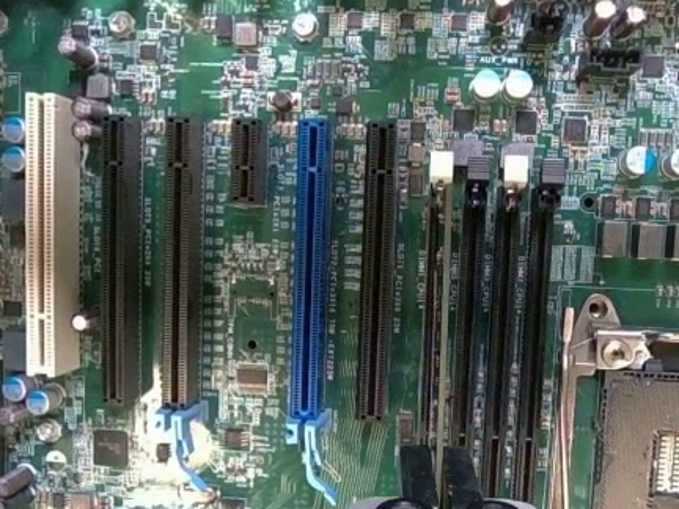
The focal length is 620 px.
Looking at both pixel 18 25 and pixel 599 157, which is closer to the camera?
pixel 599 157

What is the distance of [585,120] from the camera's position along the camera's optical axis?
0.182 metres

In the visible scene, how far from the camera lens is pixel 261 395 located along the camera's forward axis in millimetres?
199

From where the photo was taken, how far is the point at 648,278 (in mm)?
181

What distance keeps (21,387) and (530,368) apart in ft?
0.527

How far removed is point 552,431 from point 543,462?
1.0 cm

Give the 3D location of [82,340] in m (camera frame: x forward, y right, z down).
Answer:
(0.206, -0.084, 0.028)

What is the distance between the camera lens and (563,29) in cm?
18.3

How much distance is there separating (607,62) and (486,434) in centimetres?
11.6

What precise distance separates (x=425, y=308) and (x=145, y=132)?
0.104 metres

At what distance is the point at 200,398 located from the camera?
0.202 m

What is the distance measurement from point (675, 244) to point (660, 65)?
53mm

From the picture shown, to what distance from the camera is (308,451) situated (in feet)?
0.599

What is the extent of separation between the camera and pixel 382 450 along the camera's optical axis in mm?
194

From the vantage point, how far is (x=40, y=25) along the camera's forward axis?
0.205m

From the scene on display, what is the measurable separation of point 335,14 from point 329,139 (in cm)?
3.8

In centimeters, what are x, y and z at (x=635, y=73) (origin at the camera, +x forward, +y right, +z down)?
(18.0, 8.8, -5.4)

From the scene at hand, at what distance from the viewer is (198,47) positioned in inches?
7.83

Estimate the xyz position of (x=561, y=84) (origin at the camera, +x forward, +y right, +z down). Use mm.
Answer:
(183, 67, -51)

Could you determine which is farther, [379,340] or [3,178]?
[3,178]
